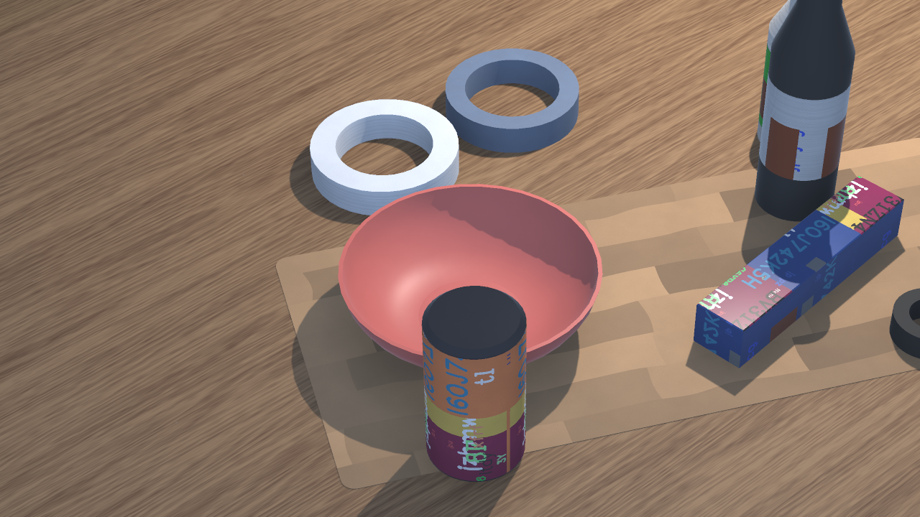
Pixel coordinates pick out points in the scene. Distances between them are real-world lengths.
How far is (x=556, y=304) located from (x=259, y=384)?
21.9 cm

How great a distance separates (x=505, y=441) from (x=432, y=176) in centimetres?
29.1

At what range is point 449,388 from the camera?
122.5cm

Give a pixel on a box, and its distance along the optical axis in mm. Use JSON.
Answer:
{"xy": [797, 271], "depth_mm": 1377}

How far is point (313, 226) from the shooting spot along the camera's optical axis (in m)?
1.48

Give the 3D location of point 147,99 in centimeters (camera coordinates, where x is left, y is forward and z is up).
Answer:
(25.6, 159.9, 13.1)

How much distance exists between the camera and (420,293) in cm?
141.3

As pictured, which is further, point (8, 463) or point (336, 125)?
point (336, 125)

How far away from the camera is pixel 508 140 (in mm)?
1532

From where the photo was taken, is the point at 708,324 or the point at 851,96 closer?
the point at 708,324

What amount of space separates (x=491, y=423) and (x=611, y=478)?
9.8cm

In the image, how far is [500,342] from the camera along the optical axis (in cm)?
120.5

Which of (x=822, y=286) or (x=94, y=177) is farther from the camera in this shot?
(x=94, y=177)

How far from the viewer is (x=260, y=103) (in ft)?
5.22

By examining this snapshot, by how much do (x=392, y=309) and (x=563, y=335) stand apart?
0.469 ft

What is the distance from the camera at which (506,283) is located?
55.89 inches

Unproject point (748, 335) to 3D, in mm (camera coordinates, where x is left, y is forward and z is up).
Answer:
(-199, 1342, -53)

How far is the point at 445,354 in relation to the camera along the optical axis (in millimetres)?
1206
